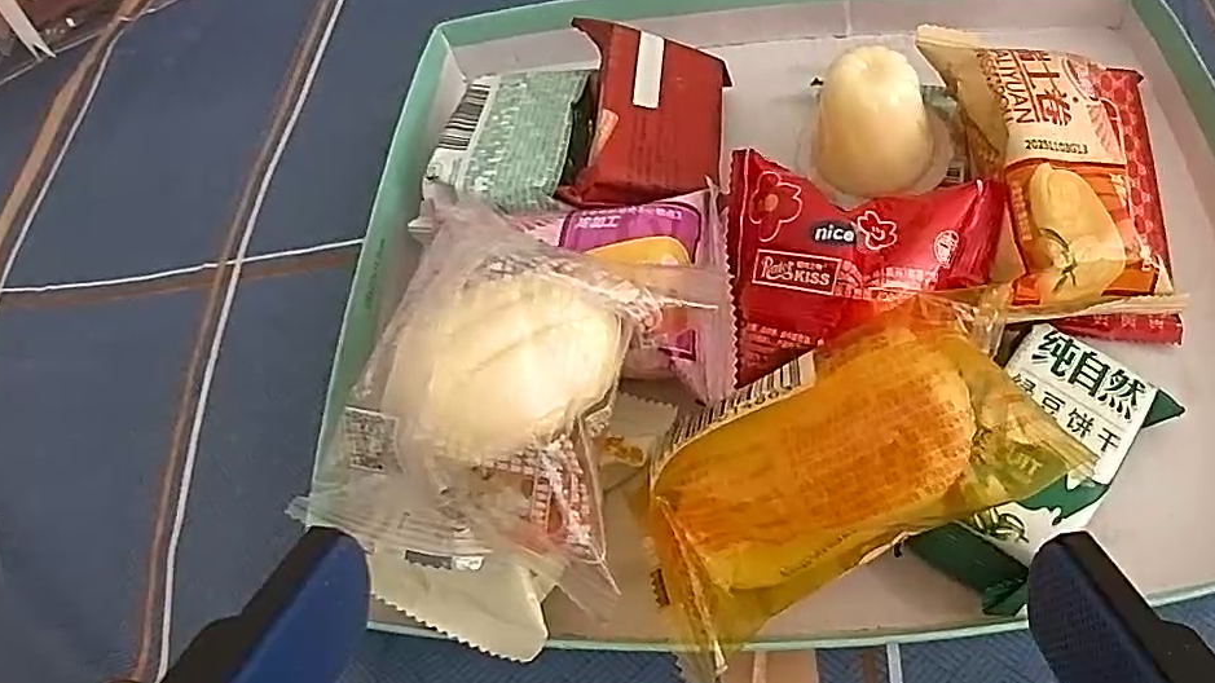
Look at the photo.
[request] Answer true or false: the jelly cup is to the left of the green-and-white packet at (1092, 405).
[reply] true
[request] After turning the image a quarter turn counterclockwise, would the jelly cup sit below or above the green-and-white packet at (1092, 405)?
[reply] below
